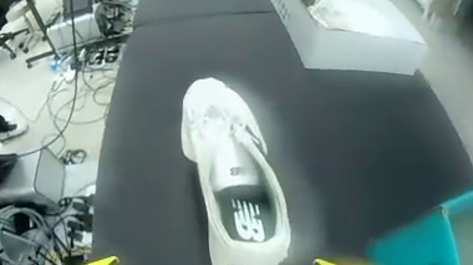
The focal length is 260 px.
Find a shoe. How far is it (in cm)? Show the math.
Pixel: (220, 133)
Edges: (199, 183), (269, 165)
Apparent size = √((269 − 199)² + (183 − 165)²) = 72 px
True size ≈ 7.6 cm
Distance from the camera = focal length × true size ÷ apparent size = 260 × 7.6 ÷ 72 = 27.4 cm
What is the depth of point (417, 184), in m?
0.343
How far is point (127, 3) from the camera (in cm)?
197.0
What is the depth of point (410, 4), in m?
2.262
